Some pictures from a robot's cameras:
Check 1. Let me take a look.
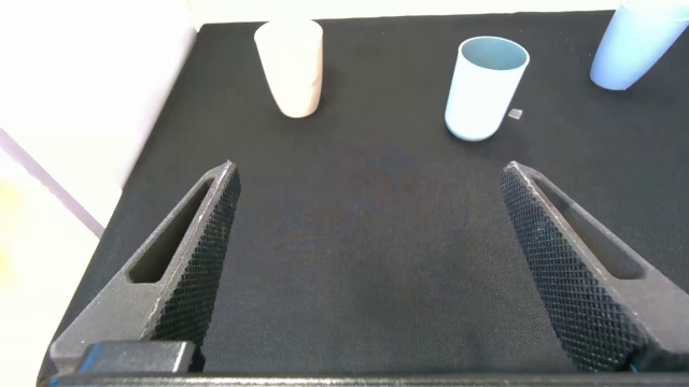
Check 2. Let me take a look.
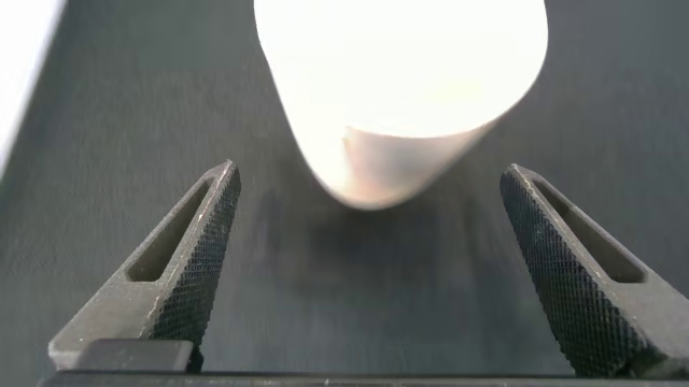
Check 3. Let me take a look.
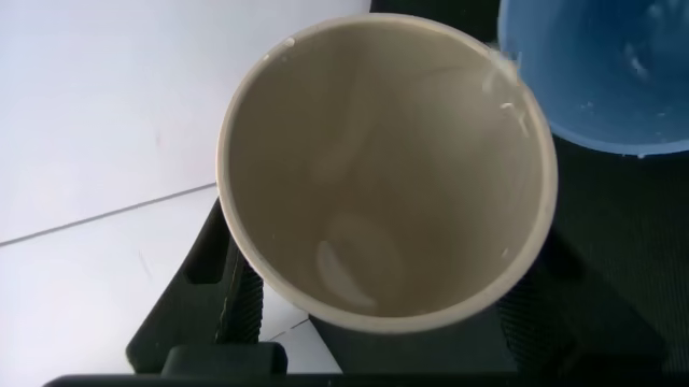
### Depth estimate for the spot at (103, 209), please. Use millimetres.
346 mm

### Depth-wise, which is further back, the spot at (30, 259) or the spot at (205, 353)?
the spot at (30, 259)

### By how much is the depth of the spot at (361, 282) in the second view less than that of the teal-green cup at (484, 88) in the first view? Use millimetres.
189 mm

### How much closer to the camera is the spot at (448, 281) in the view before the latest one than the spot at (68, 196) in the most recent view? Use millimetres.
155 mm

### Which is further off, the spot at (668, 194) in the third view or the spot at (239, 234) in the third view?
the spot at (668, 194) in the third view

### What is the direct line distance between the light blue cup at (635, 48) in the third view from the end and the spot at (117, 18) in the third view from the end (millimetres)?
636 mm

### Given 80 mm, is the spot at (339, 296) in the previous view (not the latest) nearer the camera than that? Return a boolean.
false

